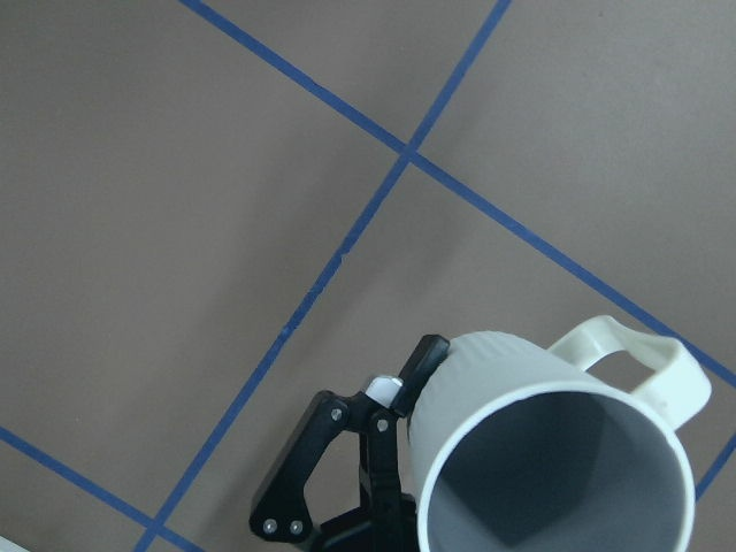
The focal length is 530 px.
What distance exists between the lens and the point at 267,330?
0.462 meters

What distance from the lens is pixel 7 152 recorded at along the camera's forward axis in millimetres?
441

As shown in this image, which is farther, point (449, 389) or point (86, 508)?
point (86, 508)

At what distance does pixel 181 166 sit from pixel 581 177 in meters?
0.340

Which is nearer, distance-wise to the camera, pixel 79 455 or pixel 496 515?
pixel 496 515

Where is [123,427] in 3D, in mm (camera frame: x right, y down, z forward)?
(-213, 129, 465)

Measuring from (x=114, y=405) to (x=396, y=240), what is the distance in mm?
282

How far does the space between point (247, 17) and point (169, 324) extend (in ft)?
0.867

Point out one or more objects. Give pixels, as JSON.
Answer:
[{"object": "cup", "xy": [551, 460]}]

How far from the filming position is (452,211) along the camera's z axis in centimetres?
45.9

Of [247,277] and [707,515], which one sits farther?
[707,515]

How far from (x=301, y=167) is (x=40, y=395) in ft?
0.979

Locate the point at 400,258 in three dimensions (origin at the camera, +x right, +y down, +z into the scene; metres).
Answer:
(0.028, -0.018, 0.461)

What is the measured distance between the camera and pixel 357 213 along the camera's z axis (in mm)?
456

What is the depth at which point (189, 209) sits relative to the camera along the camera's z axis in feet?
1.478

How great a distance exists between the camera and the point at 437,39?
0.446 m

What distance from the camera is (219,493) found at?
0.473 m

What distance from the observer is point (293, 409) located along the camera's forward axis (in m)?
0.469
